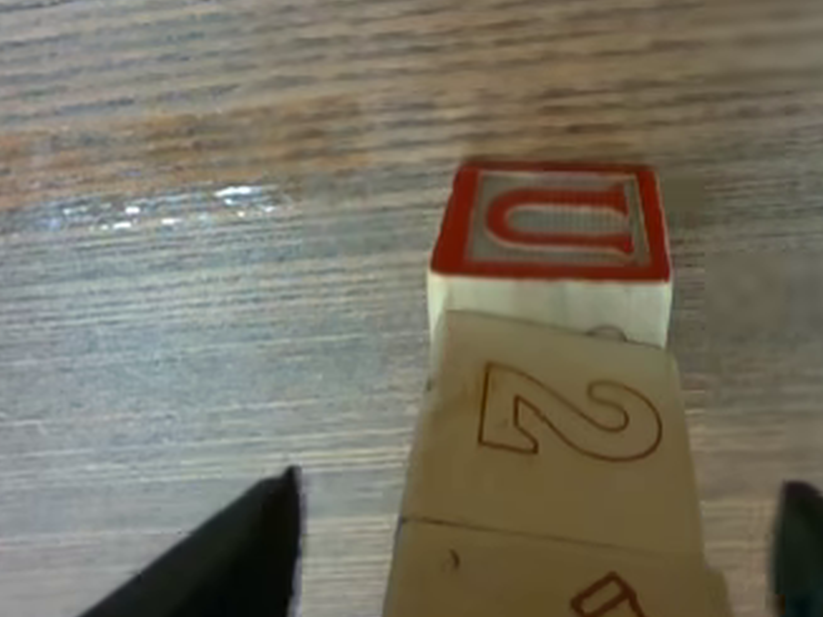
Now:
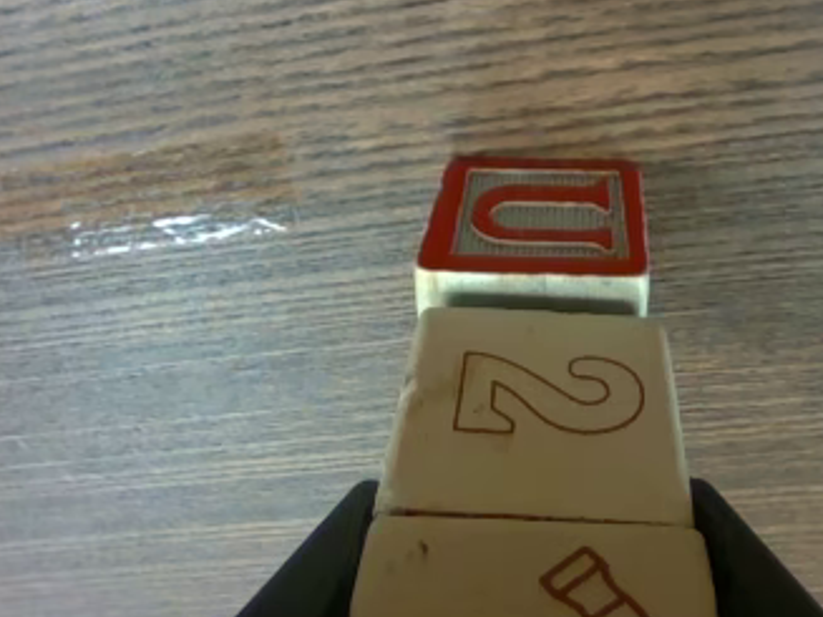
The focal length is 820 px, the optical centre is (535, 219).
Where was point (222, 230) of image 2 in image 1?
[287, 202]
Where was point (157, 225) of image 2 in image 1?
[217, 194]
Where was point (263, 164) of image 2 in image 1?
[338, 132]
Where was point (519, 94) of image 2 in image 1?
[623, 65]
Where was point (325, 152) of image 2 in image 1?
[408, 121]
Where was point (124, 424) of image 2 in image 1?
[157, 410]
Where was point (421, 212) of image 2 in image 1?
hidden
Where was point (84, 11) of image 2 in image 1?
out of view
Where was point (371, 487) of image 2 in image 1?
on the gripper
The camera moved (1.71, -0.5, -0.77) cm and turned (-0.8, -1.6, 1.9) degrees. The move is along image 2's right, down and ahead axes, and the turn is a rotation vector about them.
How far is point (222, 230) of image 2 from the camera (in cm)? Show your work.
Match in image 1: (287, 202)
Lens distortion: small
With the camera's turn undone = (287, 202) rotated by (0.8, 1.6, -1.9) degrees = (311, 199)
Disparity in x = 311 − 222 = 89 px
Pixels from centre = 311 − 535 = -224 px
Depth = (focal length × move right − pixels from centre × move ahead) ÷ disparity = (820 × 1.71 − (-224) × (-0.77)) ÷ 89 = (1402.2 − 172.48) ÷ 89 = 1229.72 ÷ 89 = 13.8 cm
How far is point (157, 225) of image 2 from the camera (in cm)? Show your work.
Match in image 1: (217, 194)
Lens distortion: small
With the camera's turn undone = (217, 194) rotated by (0.8, 1.6, -1.9) degrees = (242, 193)
Disparity in x = 242 − 157 = 85 px
Pixels from centre = 242 − 535 = -293 px
Depth = (focal length × move right − pixels from centre × move ahead) ÷ disparity = (820 × 1.71 − (-293) × (-0.77)) ÷ 85 = (1402.2 − 225.61) ÷ 85 = 1176.59 ÷ 85 = 13.8 cm
